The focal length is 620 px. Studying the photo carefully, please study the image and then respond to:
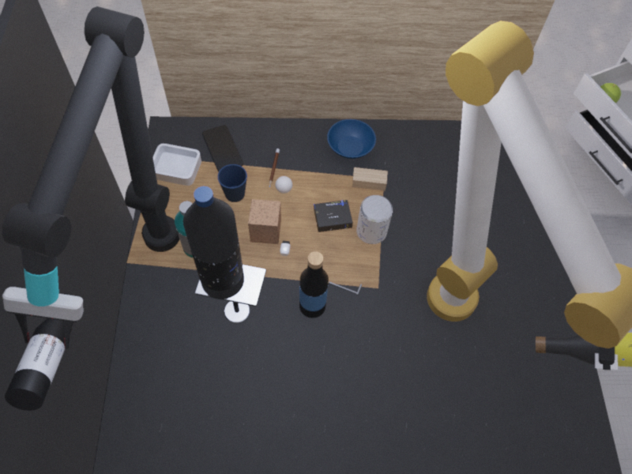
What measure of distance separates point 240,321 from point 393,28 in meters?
0.903

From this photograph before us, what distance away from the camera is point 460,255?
1.214 metres

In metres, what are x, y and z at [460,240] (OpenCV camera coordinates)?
(0.276, 0.007, 1.180)

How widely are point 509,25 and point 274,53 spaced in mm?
992

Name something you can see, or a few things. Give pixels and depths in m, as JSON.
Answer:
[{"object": "bottle", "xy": [37, 366], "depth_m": 1.034}, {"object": "box", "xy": [265, 221], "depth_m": 1.411}, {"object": "cup", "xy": [233, 179], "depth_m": 1.538}, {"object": "bowl", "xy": [351, 138], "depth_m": 1.644}]

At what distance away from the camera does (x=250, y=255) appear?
1464 millimetres

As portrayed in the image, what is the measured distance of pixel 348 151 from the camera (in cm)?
162.2

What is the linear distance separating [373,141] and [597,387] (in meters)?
0.783

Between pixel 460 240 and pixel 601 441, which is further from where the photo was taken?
pixel 601 441

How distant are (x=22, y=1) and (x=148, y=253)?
0.591m

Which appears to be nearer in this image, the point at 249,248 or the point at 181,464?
the point at 181,464

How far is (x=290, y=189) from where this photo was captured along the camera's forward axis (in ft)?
5.031

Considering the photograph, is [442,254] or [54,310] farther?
[442,254]

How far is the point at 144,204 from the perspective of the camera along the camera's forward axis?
1302 millimetres

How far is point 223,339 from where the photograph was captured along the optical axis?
1.359 meters

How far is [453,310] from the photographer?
4.501ft

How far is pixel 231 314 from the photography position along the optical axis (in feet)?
4.531

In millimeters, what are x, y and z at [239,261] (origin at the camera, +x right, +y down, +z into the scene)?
(-143, 45, 1163)
